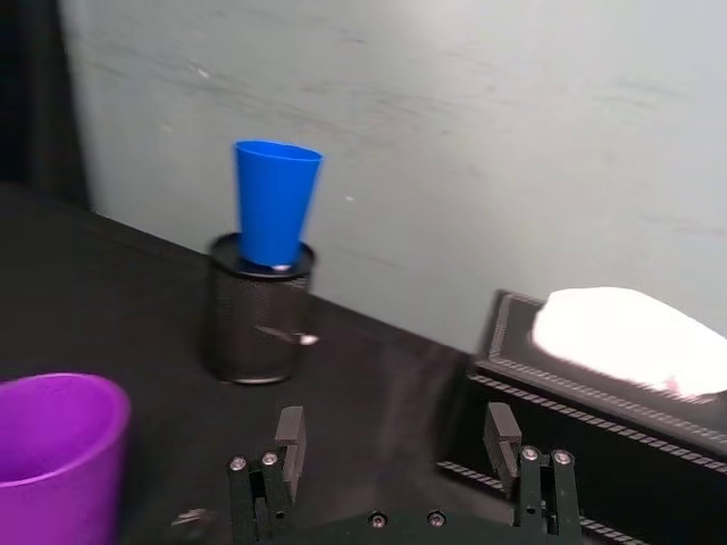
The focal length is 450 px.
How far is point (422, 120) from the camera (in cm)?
65.3
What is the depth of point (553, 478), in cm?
13.0
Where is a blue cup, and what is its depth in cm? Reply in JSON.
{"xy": [276, 173], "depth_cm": 29.3}
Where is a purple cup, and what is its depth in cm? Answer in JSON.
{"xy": [64, 420], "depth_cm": 21.2}
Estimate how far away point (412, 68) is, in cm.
63.5
